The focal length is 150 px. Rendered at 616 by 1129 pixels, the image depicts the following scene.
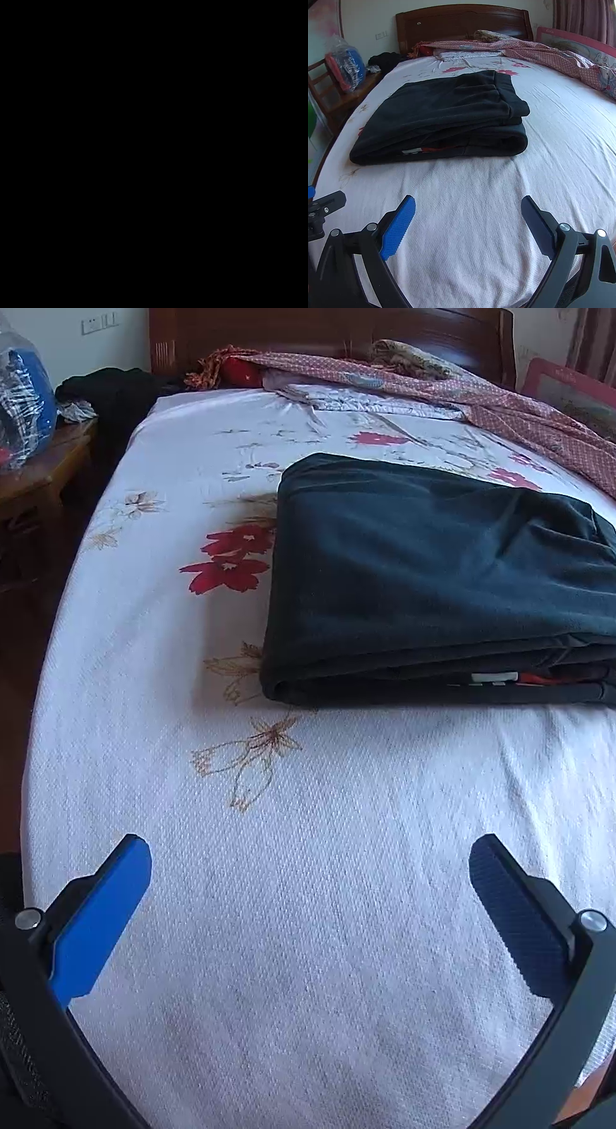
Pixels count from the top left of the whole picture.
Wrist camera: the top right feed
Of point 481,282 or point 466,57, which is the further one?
point 466,57

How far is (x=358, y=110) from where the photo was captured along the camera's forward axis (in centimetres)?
39.6

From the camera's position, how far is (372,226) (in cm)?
6.7

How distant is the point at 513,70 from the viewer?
0.54 m

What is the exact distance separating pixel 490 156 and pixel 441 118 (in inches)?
3.37

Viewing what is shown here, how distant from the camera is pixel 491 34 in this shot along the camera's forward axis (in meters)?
1.05

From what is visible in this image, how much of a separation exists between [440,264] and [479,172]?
12.2 centimetres

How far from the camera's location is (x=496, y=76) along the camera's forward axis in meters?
0.26

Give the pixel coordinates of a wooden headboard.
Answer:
(464, 21)

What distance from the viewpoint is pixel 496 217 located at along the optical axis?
14.7 centimetres

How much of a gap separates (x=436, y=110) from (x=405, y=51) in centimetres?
168.2

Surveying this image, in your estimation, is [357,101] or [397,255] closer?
[397,255]

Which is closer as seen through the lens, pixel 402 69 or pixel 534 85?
pixel 534 85

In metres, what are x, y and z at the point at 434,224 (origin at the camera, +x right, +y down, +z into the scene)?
(-0.031, 0.077, 0.148)

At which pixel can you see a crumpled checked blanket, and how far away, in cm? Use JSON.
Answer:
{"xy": [563, 56], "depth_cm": 56.0}

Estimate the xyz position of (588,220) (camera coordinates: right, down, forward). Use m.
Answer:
(0.161, 0.085, 0.121)

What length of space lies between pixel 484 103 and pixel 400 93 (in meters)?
0.21

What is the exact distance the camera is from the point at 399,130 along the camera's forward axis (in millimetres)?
180

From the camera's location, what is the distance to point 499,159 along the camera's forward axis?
0.658ft
